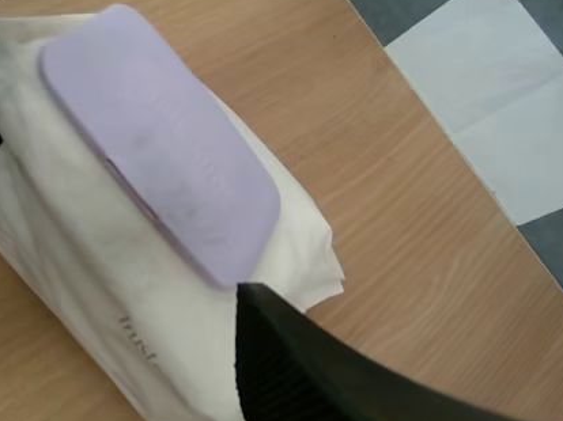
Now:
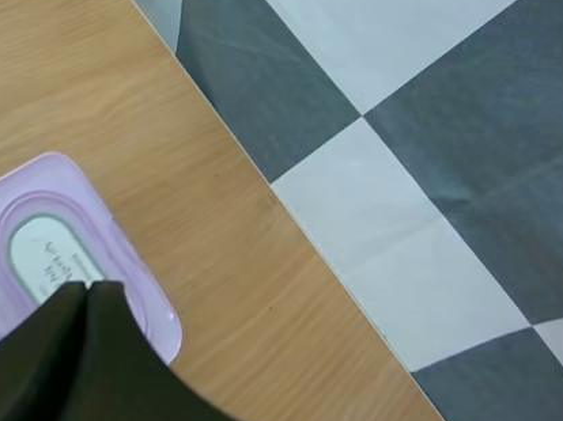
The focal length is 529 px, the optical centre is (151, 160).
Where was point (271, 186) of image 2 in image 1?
[385, 49]
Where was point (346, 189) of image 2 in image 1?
[466, 47]
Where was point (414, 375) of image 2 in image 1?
[520, 228]
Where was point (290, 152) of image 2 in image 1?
[408, 13]
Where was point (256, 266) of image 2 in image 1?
[373, 121]
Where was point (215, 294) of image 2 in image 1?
[337, 142]
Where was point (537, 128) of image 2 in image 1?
out of view
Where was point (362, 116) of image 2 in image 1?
out of view
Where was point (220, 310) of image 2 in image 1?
[342, 156]
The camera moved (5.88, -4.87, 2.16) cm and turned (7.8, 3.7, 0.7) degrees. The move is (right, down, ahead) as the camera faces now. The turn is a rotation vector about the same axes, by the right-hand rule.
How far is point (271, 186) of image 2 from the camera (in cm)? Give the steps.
Same point in image 1: (385, 49)
Lens distortion: small
With the camera's turn undone = (385, 49) rotated by (-7.8, -3.7, -0.7) degrees = (340, 122)
Shift in x = 340 - 271 = 69 px
Pixels from centre = 340 - 151 = 189 px
Depth = (focal length · move right - pixels from centre · move ahead) / shift = (529 · 5.88 - 189 · 2.16) / 69 = (3110.52 - 408.24) / 69 = 2702.28 / 69 = 39.2 cm
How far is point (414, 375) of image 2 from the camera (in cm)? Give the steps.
Same point in image 1: (520, 228)
Lens distortion: small
With the camera's turn undone = (520, 228) rotated by (-7.8, -3.7, -0.7) degrees = (481, 294)
Shift in y = 294 - 375 = -81 px
Pixels from centre = 294 - 160 = 134 px
Depth = (focal length · move down - pixels from centre · move ahead) / shift = (529 · (-4.87) - 134 · 2.16) / (-81) = (-2576.23 - 289.44) / (-81) = -2865.67 / (-81) = 35.4 cm
